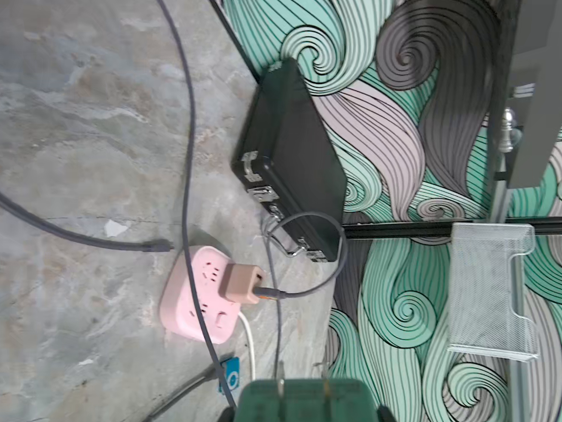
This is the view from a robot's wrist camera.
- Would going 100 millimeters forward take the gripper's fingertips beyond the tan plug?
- no
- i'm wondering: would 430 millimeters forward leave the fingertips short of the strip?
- no
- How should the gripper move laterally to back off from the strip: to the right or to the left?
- right
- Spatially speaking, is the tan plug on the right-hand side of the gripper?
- no
